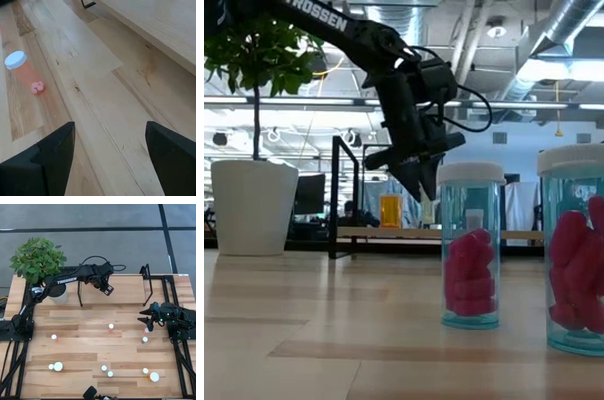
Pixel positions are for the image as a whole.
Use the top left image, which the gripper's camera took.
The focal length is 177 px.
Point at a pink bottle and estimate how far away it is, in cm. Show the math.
Location: (23, 71)
Endpoints: (9, 54), (44, 89)
Size in the image = √((44 - 9)² + (89 - 54)²) = 49 px
True size ≈ 6.6 cm
Depth = focal length × true size / size in the image = 177 × 6.6 / 49 = 23.8 cm
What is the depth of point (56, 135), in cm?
8.3
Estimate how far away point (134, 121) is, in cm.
19.0
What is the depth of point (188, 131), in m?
0.168
